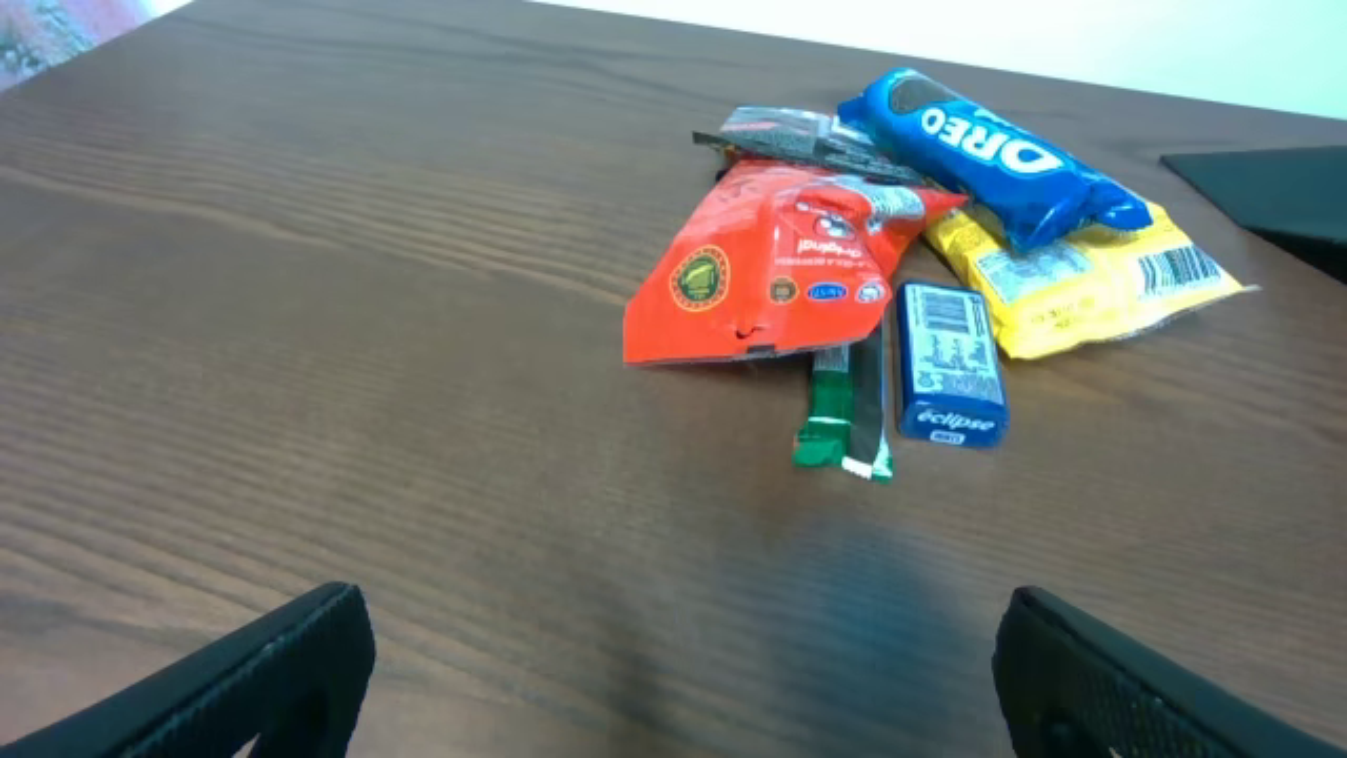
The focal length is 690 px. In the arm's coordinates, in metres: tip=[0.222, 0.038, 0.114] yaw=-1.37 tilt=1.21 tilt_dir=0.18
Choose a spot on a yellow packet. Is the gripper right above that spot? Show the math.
Yellow packet: at (1082, 291)
Where the gripper would land: below the picture
Offset right in the picture ≈ 0.181 m
Offset up in the picture ≈ 0.193 m
Picture right, in the arm's axes = (cos(yaw), sin(yaw)) = (cos(-1.37), sin(-1.37)) = (0.199, -0.980)
Picture up, in the arm's axes = (-sin(yaw), cos(yaw)) = (0.980, 0.199)
Move = offset right * picture right + offset up * picture up = 0.181 * (0.199, -0.980) + 0.193 * (0.980, 0.199) = (0.225, -0.139) m
New position = tip + move = (0.222, 0.038) + (0.225, -0.139) = (0.447, -0.101) m
Distance to move = sqrt(0.225^2 + (-0.139)^2) = 0.264 m
Lined up (within 0.02 m)? 0.264 >= 0.02, so no
